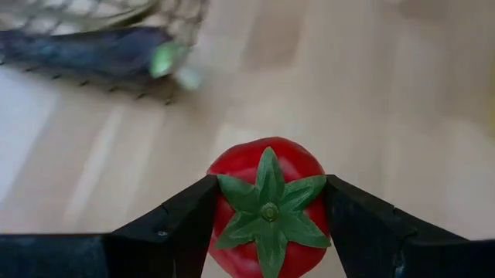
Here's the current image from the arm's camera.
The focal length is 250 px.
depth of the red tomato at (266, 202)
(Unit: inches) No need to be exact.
4in, roughly.

